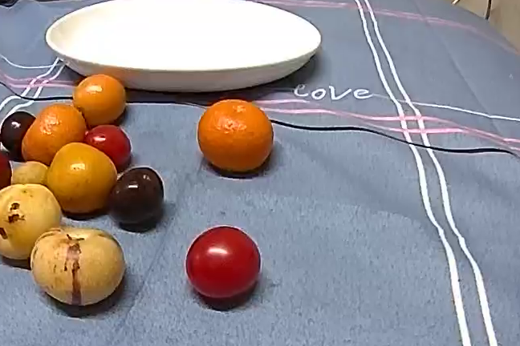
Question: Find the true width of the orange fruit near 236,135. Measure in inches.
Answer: 1.7 in

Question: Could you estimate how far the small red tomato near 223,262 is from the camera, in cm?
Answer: 20.3 cm

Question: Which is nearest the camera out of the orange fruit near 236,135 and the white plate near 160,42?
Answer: the orange fruit

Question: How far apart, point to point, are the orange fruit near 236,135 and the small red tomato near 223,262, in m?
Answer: 0.101 m

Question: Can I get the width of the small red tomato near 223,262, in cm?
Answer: 3.1 cm

